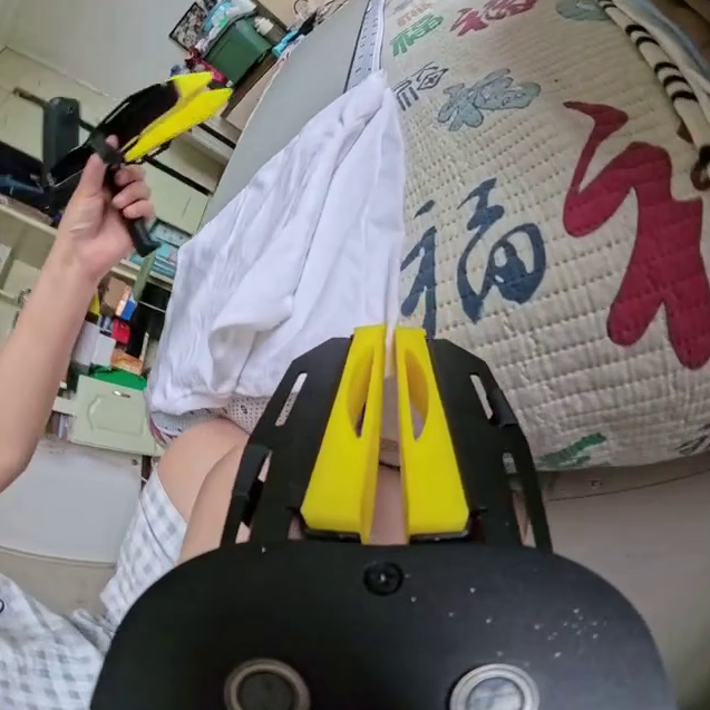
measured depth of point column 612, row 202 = 142 mm
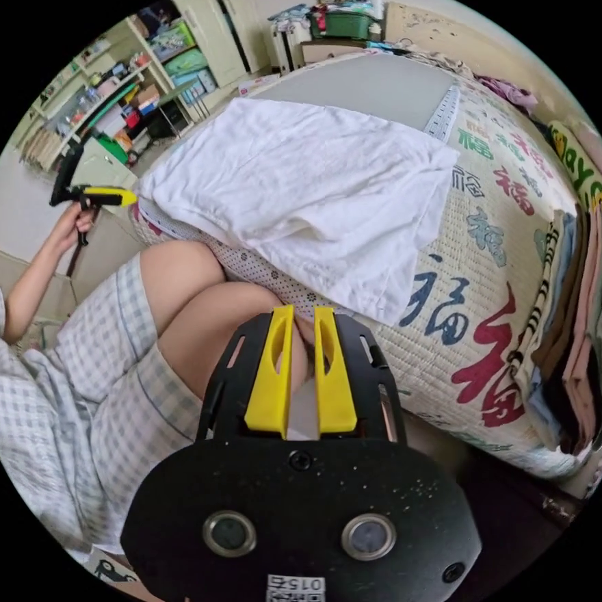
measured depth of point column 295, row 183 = 292 mm
